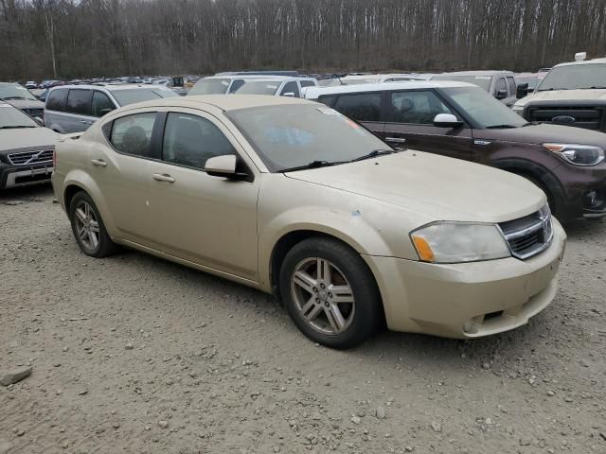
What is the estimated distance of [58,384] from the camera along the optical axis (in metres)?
3.07

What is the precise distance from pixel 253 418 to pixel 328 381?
0.52 meters

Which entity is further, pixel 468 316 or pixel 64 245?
pixel 64 245

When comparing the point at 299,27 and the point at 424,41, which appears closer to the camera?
the point at 424,41

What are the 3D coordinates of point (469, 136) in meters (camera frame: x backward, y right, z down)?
(-6.24, 2.04, -1.11)

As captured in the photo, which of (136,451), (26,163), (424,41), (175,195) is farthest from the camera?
(424,41)

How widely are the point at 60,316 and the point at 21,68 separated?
55359mm

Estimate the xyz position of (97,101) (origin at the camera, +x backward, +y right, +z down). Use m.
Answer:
(-10.55, -4.28, -2.61)

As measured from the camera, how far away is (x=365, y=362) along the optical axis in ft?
10.4

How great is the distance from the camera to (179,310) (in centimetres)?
399

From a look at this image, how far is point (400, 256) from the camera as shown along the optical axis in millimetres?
2900

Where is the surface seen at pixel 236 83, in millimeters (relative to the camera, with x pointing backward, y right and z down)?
(-13047, -1718, -3691)

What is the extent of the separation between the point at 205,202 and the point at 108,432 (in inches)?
68.8

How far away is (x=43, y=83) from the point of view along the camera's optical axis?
1679 inches

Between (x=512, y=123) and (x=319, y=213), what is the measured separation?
4.40m

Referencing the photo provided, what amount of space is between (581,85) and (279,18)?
48.1m

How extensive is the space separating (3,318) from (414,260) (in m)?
3.21

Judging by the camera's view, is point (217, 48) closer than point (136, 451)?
No

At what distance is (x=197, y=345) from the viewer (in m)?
3.46

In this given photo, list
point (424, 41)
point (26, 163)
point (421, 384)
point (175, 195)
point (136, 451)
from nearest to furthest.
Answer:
point (136, 451) < point (421, 384) < point (175, 195) < point (26, 163) < point (424, 41)

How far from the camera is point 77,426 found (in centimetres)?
271

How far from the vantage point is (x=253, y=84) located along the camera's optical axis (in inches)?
500

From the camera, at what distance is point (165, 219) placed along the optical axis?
13.8ft
